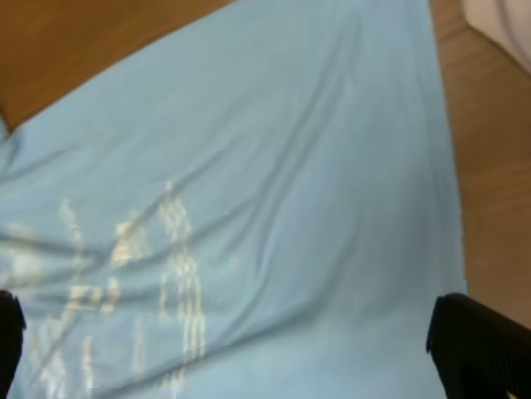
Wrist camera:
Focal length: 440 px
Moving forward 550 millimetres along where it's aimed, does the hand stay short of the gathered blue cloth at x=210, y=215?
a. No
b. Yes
a

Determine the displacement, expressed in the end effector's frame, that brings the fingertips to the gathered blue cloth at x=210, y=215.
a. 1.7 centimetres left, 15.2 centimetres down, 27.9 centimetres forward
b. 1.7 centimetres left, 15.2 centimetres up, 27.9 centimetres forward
a

